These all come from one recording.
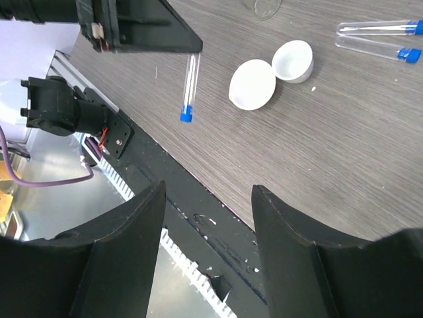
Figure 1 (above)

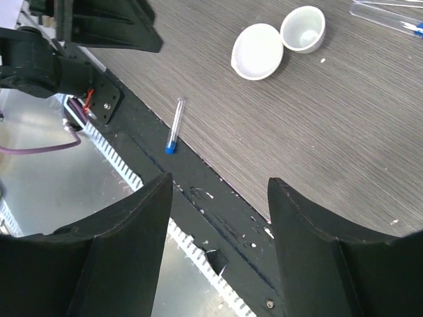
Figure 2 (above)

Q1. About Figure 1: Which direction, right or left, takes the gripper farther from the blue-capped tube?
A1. Left

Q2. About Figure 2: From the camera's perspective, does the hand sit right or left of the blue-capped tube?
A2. Left

